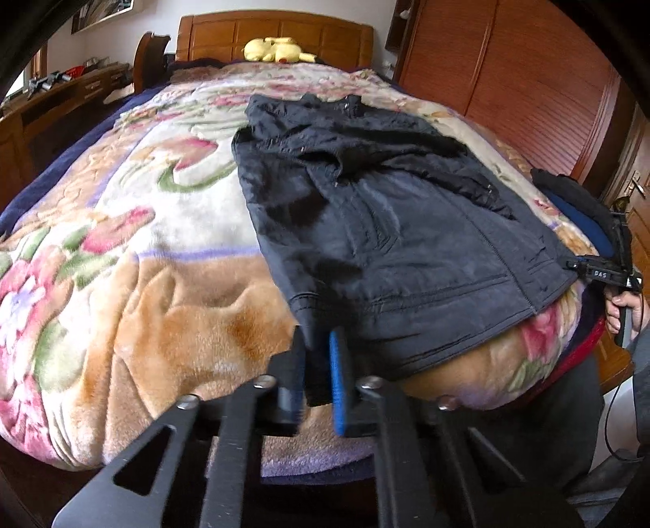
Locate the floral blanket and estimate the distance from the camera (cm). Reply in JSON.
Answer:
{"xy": [121, 243], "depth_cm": 16.6}

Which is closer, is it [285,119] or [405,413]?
[405,413]

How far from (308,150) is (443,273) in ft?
0.709

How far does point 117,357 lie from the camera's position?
3.81 inches

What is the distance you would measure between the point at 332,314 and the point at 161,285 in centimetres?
10.8

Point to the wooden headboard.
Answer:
[276, 32]

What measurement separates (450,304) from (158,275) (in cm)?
20.2

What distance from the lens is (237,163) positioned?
27.3 centimetres

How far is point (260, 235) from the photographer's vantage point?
0.171 m

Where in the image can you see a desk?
(61, 94)

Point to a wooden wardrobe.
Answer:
[528,81]

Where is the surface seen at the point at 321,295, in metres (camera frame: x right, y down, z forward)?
(0.001, 0.011, 0.134)

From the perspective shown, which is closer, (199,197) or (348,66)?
(199,197)

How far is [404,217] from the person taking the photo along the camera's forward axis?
226 millimetres

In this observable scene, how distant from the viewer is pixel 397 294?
0.158 m

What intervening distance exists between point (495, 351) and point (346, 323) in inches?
4.64

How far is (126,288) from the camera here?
12.9cm

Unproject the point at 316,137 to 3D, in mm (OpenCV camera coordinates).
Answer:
(-4, -192, 309)

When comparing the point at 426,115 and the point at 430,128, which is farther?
the point at 426,115

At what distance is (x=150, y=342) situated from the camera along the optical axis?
108 millimetres

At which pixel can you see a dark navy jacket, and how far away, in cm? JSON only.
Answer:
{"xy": [386, 227], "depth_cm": 21.2}

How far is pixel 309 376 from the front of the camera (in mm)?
104
